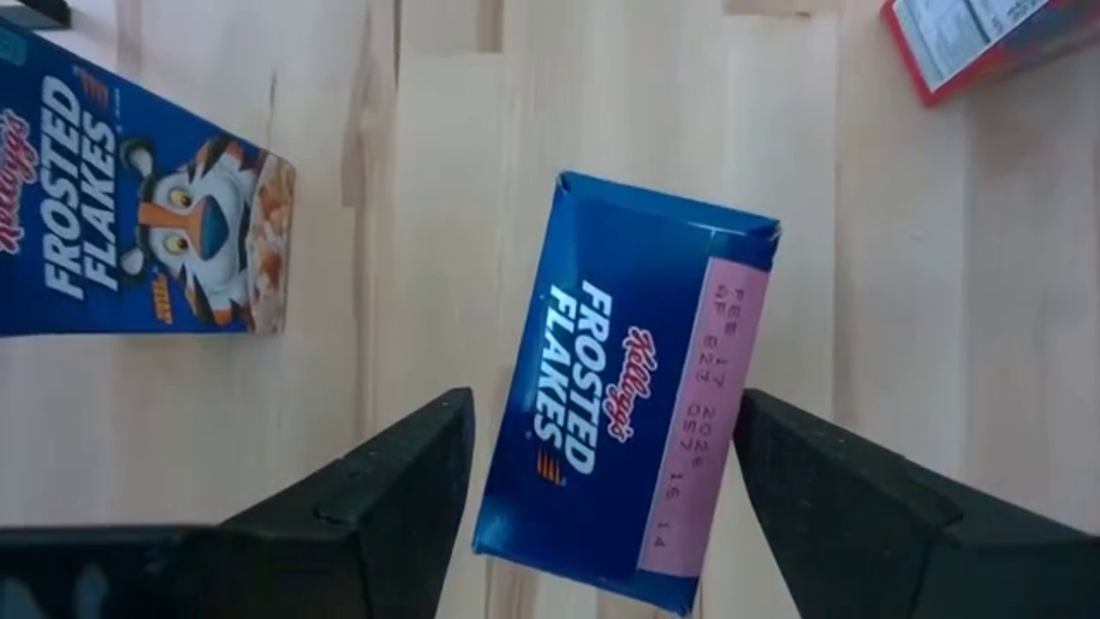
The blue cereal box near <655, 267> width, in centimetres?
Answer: 3.8 centimetres
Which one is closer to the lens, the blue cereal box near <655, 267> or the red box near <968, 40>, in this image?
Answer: the blue cereal box
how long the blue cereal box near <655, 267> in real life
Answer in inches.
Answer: 2.7 inches
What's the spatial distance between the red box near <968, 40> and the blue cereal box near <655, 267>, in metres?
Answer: 0.161 metres
